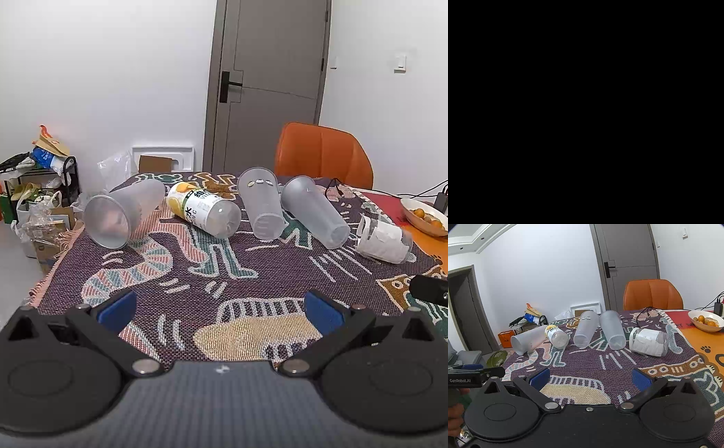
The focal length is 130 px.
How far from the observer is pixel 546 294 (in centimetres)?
182.3

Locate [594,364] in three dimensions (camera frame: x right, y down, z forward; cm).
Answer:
(1.4, 6.9, 33.9)

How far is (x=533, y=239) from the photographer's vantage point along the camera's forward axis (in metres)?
1.40

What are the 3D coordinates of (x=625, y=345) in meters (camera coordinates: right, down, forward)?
(0.110, 0.023, 0.382)

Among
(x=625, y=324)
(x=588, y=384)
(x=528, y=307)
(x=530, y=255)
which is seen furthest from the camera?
(x=528, y=307)

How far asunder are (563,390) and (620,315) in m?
0.45

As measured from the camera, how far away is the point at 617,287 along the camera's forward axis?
166.5 centimetres

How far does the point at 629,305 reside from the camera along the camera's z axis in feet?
2.67

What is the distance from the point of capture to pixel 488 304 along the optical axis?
195.7 centimetres

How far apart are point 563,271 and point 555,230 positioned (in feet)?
2.28

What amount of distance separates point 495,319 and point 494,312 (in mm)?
166

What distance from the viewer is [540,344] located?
1.652ft

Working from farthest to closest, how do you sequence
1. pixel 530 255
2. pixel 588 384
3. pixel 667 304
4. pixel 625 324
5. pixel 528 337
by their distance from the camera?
pixel 530 255 > pixel 667 304 > pixel 625 324 > pixel 528 337 > pixel 588 384

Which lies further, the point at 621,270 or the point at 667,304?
the point at 621,270

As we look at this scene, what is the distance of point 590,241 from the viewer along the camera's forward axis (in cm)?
139.6

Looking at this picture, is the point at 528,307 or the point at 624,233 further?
the point at 528,307

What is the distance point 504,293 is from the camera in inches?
72.09

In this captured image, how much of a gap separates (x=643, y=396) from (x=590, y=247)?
1868 millimetres

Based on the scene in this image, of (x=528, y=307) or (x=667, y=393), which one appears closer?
(x=667, y=393)

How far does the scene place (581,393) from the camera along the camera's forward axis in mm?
257

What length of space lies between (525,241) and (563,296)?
117.1 cm

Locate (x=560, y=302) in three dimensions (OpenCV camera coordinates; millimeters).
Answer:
(-443, -533, 1872)

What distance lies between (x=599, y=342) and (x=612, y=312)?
11.8cm
